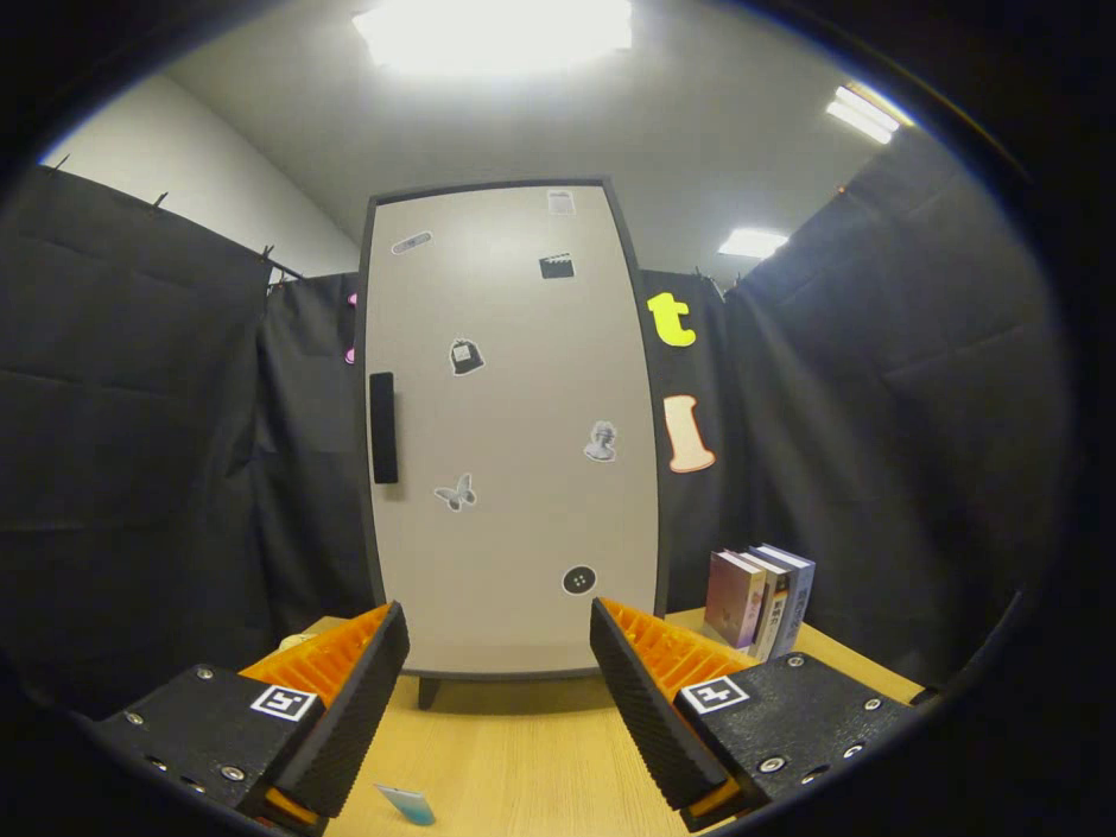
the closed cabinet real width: 13.6 inches.
